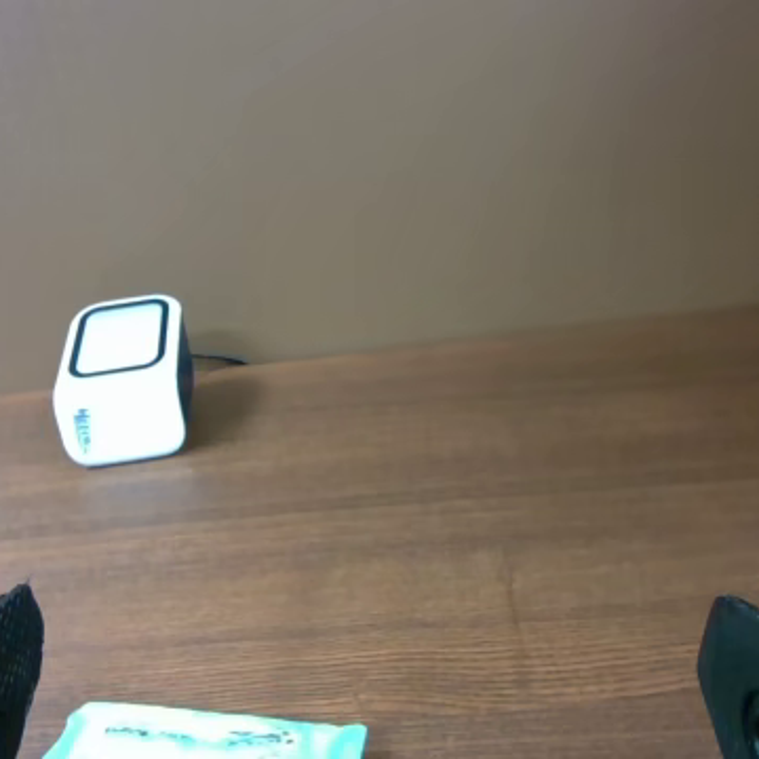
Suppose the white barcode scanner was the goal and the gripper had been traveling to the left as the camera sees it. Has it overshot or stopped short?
Stopped short.

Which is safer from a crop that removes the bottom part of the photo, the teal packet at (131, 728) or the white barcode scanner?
The white barcode scanner.

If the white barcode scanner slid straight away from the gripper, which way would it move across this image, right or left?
Left.

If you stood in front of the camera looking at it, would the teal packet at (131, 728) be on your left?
No.

